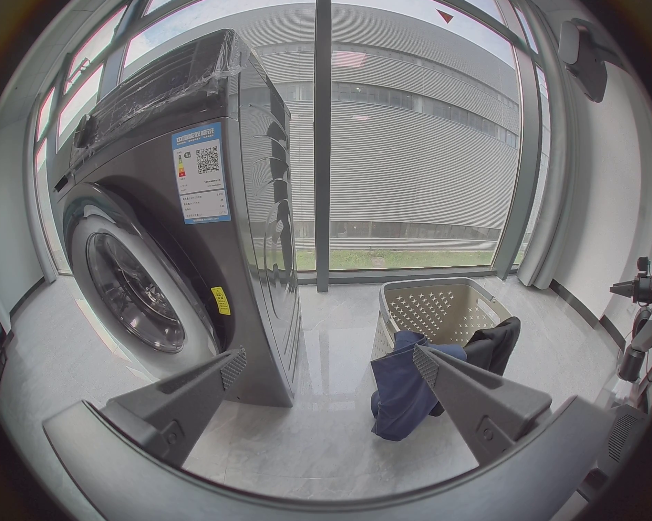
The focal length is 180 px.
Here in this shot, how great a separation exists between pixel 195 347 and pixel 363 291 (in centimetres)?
91.5

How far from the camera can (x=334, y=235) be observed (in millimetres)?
1054

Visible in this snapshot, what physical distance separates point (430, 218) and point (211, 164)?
118.1 centimetres

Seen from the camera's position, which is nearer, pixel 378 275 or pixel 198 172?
pixel 198 172

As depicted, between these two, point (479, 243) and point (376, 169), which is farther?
point (479, 243)

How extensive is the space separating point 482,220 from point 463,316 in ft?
3.103

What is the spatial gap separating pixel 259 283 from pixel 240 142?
194 millimetres

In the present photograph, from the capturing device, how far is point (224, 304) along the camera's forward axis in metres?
0.246

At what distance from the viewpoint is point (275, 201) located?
34.2 cm

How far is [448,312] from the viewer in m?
0.580

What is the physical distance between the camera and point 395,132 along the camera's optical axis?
788mm

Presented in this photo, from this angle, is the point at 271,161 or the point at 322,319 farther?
the point at 322,319

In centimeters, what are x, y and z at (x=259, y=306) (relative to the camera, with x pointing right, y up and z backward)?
(-10.2, -7.1, -25.9)

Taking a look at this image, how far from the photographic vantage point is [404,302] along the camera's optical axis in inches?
21.51

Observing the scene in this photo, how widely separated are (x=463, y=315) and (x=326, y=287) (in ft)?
2.290

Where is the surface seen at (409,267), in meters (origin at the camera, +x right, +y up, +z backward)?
(0.580, -0.049, -1.183)

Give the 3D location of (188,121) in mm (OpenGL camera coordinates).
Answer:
(-146, 149, -130)

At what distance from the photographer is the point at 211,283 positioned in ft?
0.749

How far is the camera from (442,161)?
85.6 centimetres

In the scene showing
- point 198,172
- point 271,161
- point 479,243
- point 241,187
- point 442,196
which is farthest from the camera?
point 479,243

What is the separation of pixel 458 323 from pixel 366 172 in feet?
2.730

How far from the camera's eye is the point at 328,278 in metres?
1.001

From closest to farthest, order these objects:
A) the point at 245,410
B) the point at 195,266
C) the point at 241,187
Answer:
1. the point at 241,187
2. the point at 195,266
3. the point at 245,410
